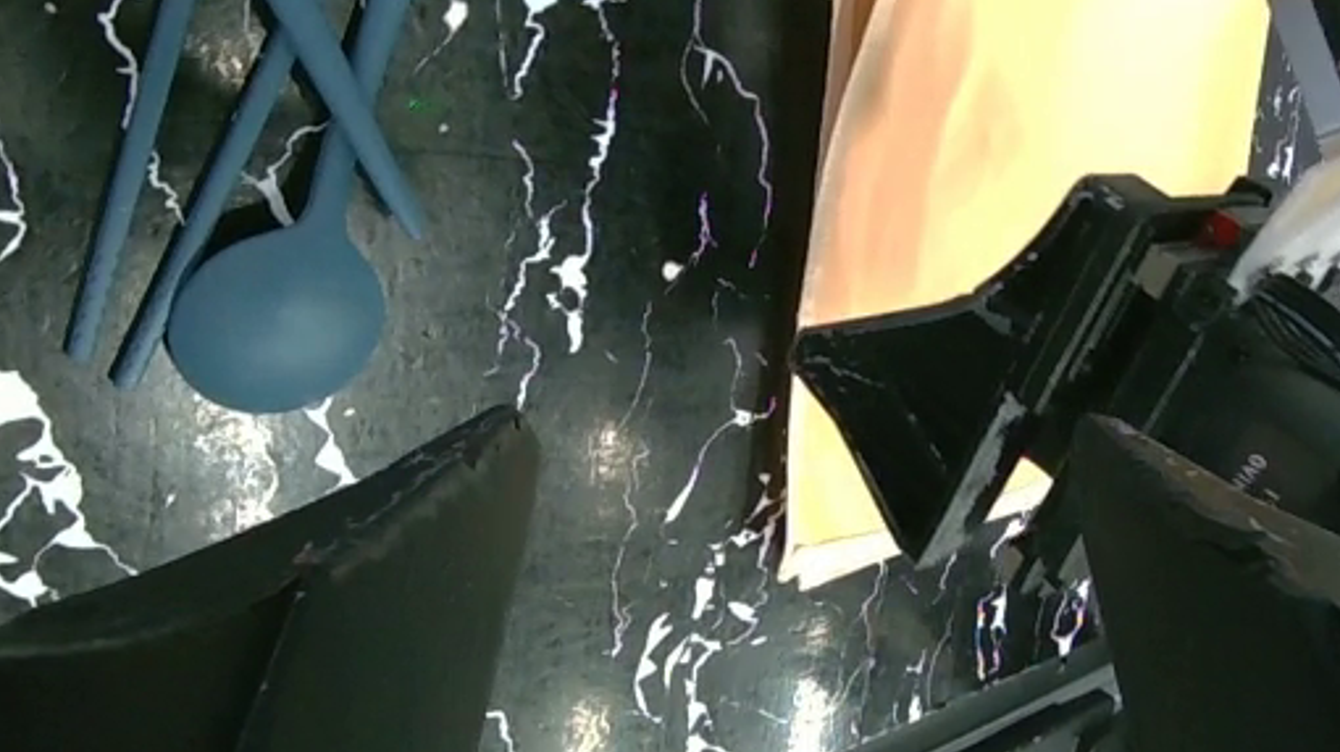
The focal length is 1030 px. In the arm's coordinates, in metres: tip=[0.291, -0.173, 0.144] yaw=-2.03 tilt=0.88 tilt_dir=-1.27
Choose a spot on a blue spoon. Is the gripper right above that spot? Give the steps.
Blue spoon: at (274, 329)
Where the gripper would land: (444, 250)
Gap right in the image ≈ -0.042 m
Gap up in the image ≈ -0.008 m
Image right, in the arm's axes = (cos(yaw), sin(yaw)) = (cos(-2.03), sin(-2.03)) = (-0.443, -0.896)
Image up, in the arm's axes = (-sin(yaw), cos(yaw)) = (0.896, -0.443)
Move = gap right × image right + gap up × image up = -0.042 × (-0.443, -0.896) + (-0.008) × (0.896, -0.443) = (0.011, 0.041) m
Target = tip + move = (0.291, -0.173) + (0.011, 0.041) = (0.302, -0.132) m
Length of the move = √(0.011² + 0.041²) = 0.042 m
Lined up (within 0.02 m)? 0.042 ≥ 0.02, so no
